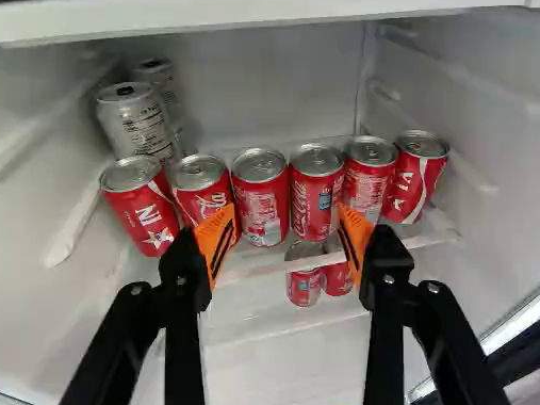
Input: So how long's the red can? Report lengths in centimetres. Tell me briefly.
Output: Lengthwise, the red can comes in at around 10.9cm.
Input: What's the grasp width for the red can? Report lengths in centimetres. Tell me briefly.
Output: The span of the red can from edge to edge is 5.1cm.
Input: Depth of the red can from the viewer? Report lengths in centimetres. Tell me briefly.
Output: The distance between the lens and the red can is 24.0cm.
